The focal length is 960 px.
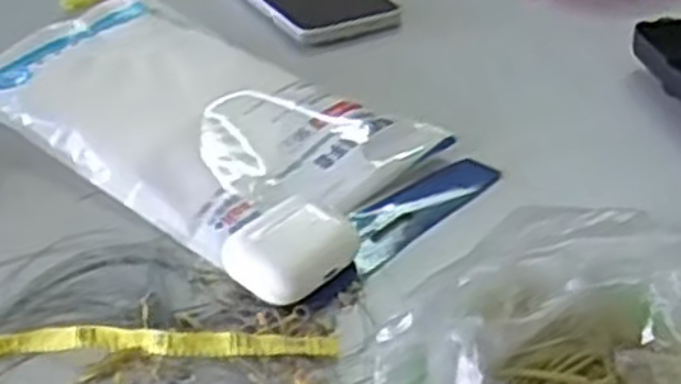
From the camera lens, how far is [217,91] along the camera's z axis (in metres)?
0.521

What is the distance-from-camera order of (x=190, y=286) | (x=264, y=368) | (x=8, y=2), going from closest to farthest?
1. (x=264, y=368)
2. (x=190, y=286)
3. (x=8, y=2)

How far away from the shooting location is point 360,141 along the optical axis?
19.79 inches

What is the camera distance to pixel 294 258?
0.412 m

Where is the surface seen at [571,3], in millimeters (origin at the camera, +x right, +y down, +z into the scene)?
(161, -131, 680)

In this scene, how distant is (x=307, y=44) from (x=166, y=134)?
0.154m

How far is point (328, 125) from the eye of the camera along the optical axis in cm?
50.9

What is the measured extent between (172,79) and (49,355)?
0.191m

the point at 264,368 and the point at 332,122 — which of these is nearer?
the point at 264,368

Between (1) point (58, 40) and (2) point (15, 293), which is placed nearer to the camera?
(2) point (15, 293)

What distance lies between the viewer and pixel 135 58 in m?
0.548

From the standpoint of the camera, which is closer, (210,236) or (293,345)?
(293,345)

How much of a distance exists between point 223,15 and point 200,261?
0.223 m

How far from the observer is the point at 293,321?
40.4cm

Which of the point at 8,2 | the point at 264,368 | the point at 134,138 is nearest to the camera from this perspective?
the point at 264,368

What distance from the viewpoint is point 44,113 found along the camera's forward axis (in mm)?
516

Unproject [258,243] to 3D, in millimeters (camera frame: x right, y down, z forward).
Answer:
(-35, 22, 412)

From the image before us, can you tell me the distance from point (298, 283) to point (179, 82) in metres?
0.166

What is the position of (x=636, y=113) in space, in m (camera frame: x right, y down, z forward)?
(0.174, -0.046, 0.571)

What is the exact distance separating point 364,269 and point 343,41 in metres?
0.222

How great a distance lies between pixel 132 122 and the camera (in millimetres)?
502

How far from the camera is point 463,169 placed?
50.7 cm
